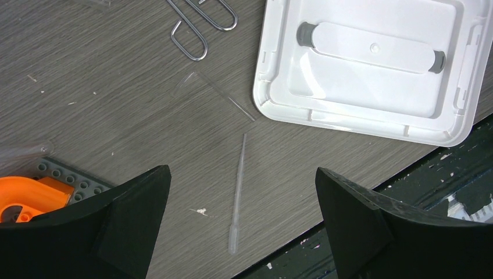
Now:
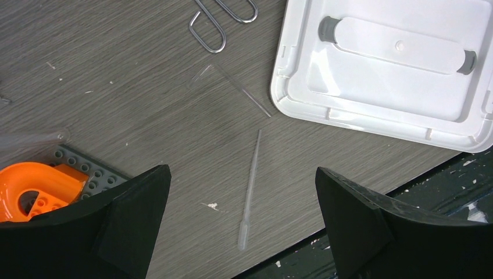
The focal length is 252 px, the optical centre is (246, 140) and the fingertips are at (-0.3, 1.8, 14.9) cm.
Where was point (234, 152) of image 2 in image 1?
[220, 157]
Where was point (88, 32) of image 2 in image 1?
[69, 44]
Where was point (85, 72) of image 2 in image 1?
[68, 83]
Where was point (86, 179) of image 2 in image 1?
[72, 191]
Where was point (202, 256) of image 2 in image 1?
[193, 263]
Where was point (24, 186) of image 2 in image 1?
[7, 201]
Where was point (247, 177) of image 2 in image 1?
[235, 181]
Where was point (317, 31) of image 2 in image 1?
[295, 36]
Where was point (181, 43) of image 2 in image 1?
[163, 52]
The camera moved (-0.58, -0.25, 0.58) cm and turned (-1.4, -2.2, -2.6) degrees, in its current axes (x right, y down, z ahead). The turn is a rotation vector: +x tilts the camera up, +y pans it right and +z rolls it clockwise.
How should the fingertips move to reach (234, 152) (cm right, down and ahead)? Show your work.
Same point in image 1: (220, 157)
Lens distortion: small
With the camera's turn undone = (220, 157) rotated by (1.4, 2.2, 2.6) degrees = (229, 150)
Parallax in x = 229 - 234 = -5 px, too small to triangulate
Estimated depth ≈ 30.8 cm
Right of the camera = (x - centre x) · depth / focal length = (234 - 246) · 30.8 / 252 = -1.5 cm
Down from the camera = (y - centre y) · depth / focal length = (152 - 140) · 30.8 / 252 = 1.5 cm
From the fingertips = (right, down, depth) - fingertips = (-1.5, 1.5, 30.8) - (-0.3, 1.8, 14.9) = (-1.2, -0.3, 15.9) cm
Between the fingers? no
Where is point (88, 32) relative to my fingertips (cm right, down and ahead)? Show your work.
Same point in image 1: (69, 44)
Lens distortion: small
With the camera's turn undone = (69, 44) rotated by (1.4, 2.2, 2.6) degrees = (86, 32)
Parallax in x = 86 - 88 = -2 px, too small to triangulate
Estimated depth ≈ 27.9 cm
Right of the camera ≈ -17.8 cm
Down from the camera ≈ -12.0 cm
From the fingertips = (right, down, depth) - fingertips = (-17.8, -12.0, 27.9) - (-0.3, 1.8, 14.9) = (-17.5, -13.8, 13.0) cm
Between the fingers? no
